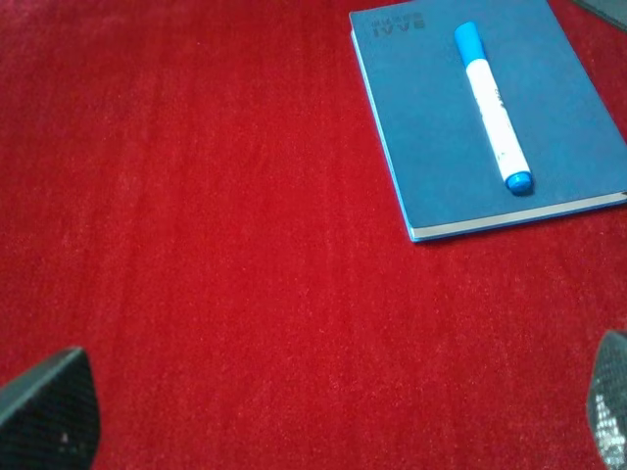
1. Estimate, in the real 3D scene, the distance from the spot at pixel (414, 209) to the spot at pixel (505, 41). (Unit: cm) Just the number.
16.0
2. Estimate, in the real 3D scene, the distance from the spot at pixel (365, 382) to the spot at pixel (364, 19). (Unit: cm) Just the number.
28.3
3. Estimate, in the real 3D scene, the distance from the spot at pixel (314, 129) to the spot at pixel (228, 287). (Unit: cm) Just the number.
13.7
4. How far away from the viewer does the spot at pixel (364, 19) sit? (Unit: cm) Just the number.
46.7
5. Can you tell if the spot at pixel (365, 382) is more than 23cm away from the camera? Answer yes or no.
yes
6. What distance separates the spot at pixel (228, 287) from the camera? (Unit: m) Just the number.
0.379
